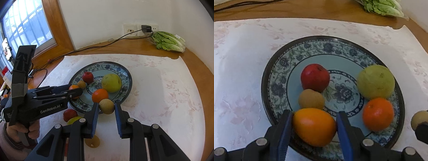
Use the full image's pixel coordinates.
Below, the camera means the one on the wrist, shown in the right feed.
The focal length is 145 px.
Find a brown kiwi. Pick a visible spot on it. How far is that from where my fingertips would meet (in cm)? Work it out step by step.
Where the fingertips would meet: pixel (312, 115), depth ≈ 13.1 cm
Brown kiwi: pixel (311, 99), depth ≈ 13.3 cm
Forward = object depth − fingertip depth = 13.3 − 13.1 = 0.2 cm
Right of the fingertips ≈ -0.1 cm
Down from the fingertips ≈ -1.5 cm
Straight-line distance = √(forward² + right² + down²) = √(0.2² + (-0.1)² + (-1.5)²) = 1.5 cm
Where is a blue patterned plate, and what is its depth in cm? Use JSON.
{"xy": [281, 67], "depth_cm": 16.9}
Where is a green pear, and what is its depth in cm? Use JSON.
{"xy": [375, 81], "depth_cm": 14.9}
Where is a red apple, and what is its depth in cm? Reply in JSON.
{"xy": [315, 78], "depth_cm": 14.6}
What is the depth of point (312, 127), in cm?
10.6
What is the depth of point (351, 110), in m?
0.159
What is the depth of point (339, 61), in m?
0.205
